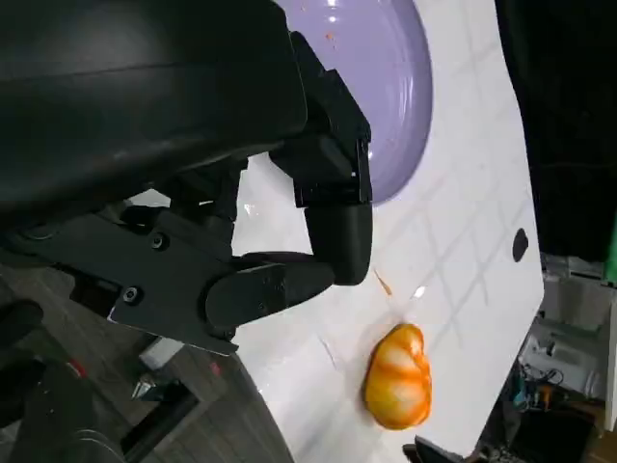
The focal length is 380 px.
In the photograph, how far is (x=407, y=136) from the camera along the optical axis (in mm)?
373

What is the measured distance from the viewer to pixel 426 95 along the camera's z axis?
0.370 meters

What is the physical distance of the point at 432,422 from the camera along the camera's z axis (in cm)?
51.5

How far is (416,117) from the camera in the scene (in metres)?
0.374

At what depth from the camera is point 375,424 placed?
1.406 feet

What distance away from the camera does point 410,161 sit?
1.205ft

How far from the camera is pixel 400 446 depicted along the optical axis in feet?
1.547

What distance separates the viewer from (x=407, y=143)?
372 mm
